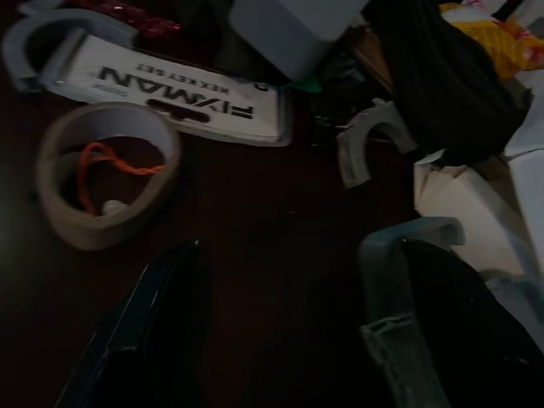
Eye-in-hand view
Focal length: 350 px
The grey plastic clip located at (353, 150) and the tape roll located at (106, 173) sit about 4.4 inches from each other.
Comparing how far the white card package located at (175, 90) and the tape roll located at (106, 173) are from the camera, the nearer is the tape roll.
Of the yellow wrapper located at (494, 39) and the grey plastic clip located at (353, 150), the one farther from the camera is the yellow wrapper.
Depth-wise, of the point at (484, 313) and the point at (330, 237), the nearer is the point at (484, 313).
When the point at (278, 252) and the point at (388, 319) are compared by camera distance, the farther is the point at (278, 252).
